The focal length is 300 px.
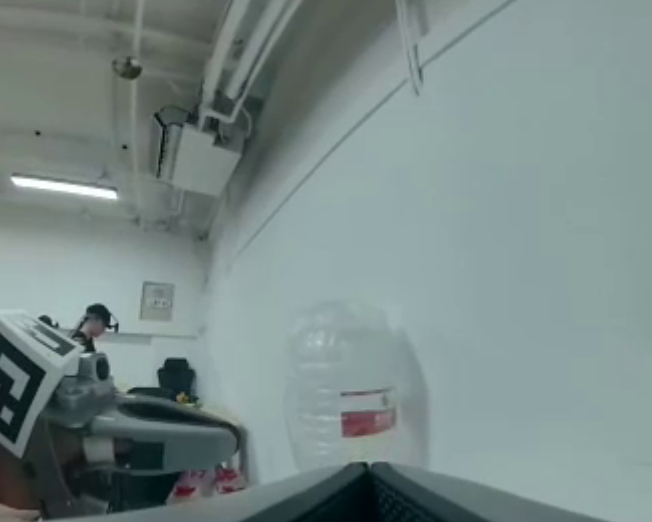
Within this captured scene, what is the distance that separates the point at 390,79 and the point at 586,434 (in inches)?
47.73

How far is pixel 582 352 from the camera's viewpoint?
0.371 metres

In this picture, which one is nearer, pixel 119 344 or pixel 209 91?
pixel 209 91

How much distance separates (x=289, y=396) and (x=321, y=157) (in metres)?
1.112

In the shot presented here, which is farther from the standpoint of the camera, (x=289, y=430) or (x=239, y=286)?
(x=239, y=286)

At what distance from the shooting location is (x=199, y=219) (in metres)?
4.221

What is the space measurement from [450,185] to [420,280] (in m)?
0.249

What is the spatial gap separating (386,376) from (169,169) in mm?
2839

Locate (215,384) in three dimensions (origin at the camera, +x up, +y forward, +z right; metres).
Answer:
(-1.268, 3.032, -1.210)

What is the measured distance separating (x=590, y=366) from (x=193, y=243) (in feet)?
15.595

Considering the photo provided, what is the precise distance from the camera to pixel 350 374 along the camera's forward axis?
628 millimetres

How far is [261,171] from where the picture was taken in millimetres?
2408

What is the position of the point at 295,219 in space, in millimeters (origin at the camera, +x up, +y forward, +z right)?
(212, 1595, -155)

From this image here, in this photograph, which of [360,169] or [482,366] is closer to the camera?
[482,366]

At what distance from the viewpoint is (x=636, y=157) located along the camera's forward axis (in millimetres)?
345

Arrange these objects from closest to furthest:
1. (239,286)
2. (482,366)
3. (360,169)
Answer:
(482,366) < (360,169) < (239,286)

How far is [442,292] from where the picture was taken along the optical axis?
0.674m

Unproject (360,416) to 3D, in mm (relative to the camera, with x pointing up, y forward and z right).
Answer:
(-333, 595, 67)

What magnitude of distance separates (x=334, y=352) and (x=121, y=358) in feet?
13.810

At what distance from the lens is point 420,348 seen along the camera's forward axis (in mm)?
702

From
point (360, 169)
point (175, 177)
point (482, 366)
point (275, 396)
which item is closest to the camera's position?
point (482, 366)

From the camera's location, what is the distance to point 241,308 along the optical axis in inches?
90.60

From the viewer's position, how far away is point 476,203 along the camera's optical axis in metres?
0.635
